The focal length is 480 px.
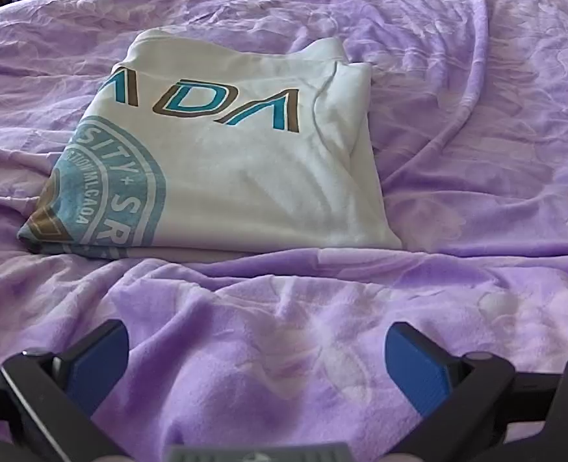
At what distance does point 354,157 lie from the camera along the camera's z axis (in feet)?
1.177

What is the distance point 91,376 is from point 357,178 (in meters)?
0.270

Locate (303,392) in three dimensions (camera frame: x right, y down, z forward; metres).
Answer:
(0.008, 0.060, 0.174)

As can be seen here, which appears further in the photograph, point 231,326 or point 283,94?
point 283,94

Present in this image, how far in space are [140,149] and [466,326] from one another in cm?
26.8

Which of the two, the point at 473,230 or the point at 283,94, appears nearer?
the point at 473,230

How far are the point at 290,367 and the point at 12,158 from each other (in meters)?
0.311

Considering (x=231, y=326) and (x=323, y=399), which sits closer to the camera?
(x=323, y=399)

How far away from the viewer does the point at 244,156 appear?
35.3 centimetres

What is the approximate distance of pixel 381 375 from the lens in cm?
17.2

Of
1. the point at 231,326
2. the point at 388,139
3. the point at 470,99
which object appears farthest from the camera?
the point at 470,99

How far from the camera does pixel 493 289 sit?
219 millimetres

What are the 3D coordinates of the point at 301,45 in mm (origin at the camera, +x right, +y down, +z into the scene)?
(23, -223, 560)

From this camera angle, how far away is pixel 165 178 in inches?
13.03

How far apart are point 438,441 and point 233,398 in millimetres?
120

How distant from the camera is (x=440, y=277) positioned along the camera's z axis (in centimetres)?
24.6

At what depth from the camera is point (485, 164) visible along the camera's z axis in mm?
381

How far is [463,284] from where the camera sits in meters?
0.235

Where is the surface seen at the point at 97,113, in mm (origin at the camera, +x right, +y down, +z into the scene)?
(-155, -97, 377)

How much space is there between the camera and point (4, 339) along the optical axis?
21.5cm

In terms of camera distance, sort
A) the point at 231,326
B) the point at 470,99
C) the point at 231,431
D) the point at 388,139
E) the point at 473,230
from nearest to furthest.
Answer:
the point at 231,431 → the point at 231,326 → the point at 473,230 → the point at 388,139 → the point at 470,99

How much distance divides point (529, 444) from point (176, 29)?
63.2 centimetres

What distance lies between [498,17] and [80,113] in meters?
0.589
